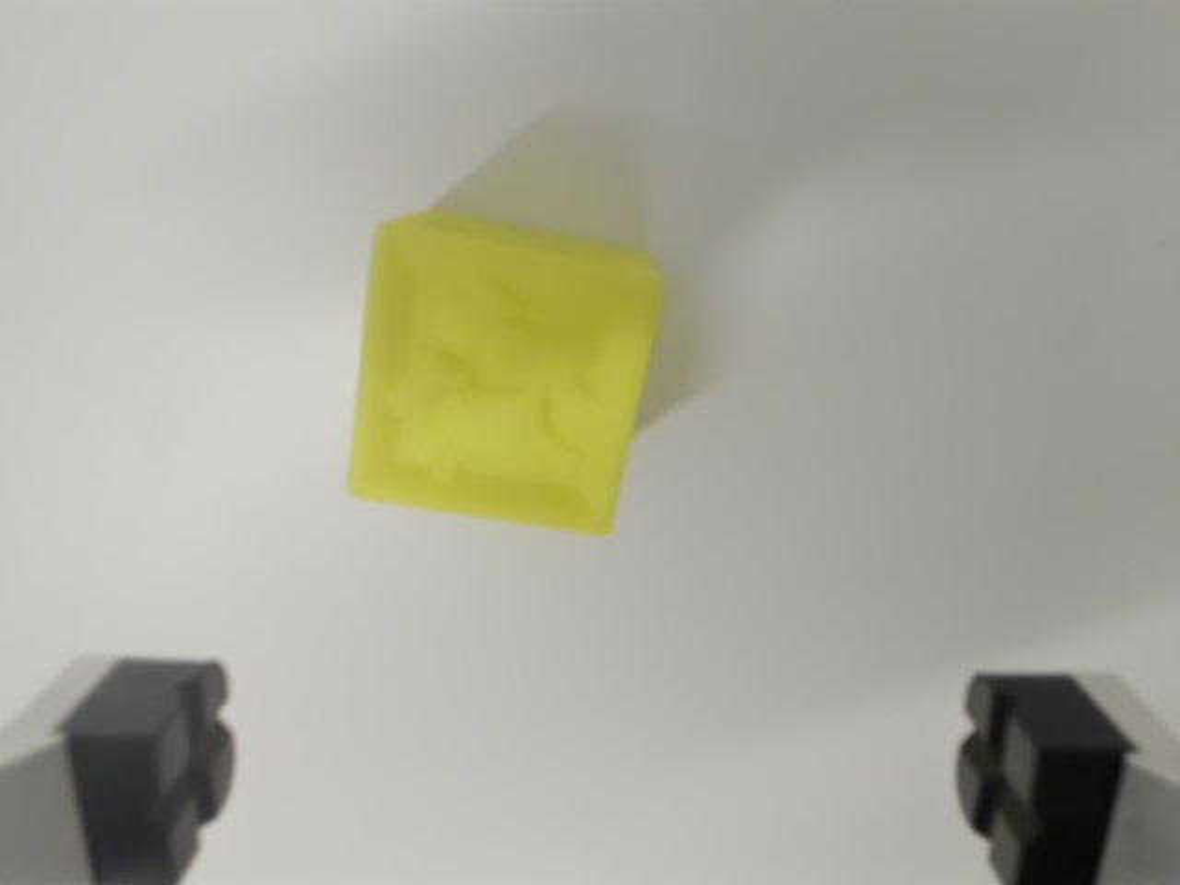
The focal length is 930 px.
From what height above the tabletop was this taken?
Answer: 22.4 centimetres.
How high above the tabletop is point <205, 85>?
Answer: 0.0 centimetres.
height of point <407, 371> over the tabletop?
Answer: 5.1 centimetres.
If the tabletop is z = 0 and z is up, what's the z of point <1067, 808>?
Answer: 14.9 centimetres.
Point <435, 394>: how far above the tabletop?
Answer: 5.0 centimetres.
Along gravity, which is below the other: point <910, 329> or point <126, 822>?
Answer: Point <910, 329>.
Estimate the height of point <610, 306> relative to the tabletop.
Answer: 5.0 centimetres.
